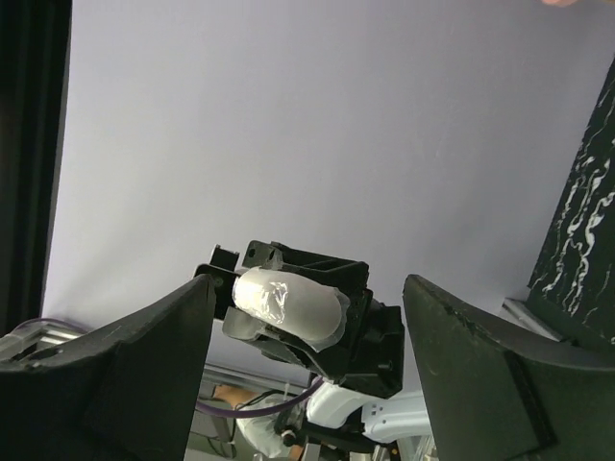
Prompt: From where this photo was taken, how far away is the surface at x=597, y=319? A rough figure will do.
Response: ~50 cm

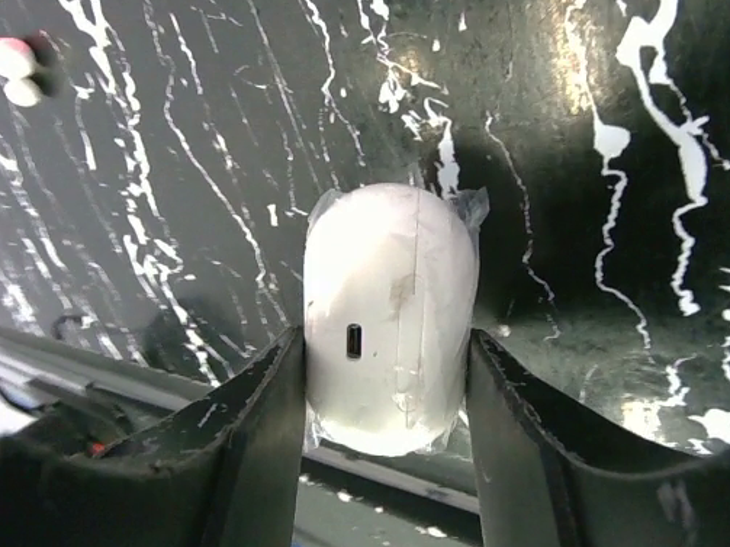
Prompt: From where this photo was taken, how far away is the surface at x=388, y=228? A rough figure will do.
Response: ~12 cm

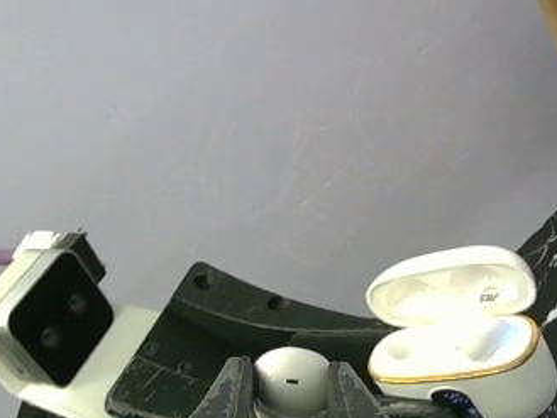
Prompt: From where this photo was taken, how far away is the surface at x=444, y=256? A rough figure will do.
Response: ~19 cm

